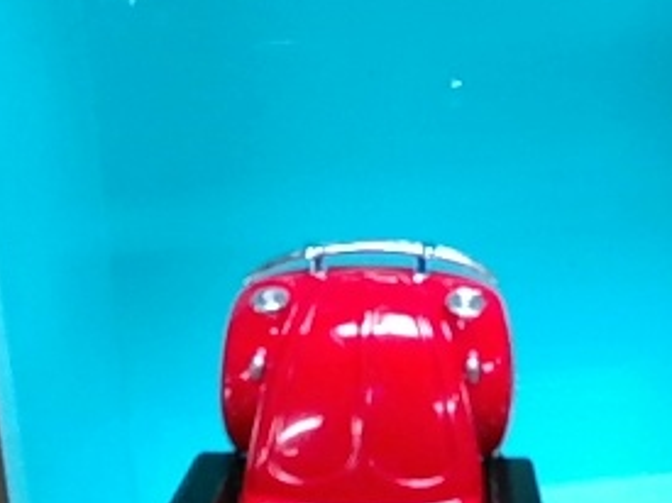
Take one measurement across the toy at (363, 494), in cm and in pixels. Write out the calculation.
Physical size ≈ 3.4 cm
Edges: (238, 494), (487, 494)
Size in pixels = 487 - 238 = 249 px
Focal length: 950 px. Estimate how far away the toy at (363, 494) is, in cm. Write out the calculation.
Distance from the camera = focal length · physical size / size in pixels = 950 · 3.4 / 249 = 13.0 cm
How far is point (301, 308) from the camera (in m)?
0.145
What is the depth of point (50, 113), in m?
0.235
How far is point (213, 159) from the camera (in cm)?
28.6
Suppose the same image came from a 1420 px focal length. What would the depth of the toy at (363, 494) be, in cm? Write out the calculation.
Distance from the camera = focal length · physical size / size in pixels = 1420 · 3.4 / 249 = 19.4 cm
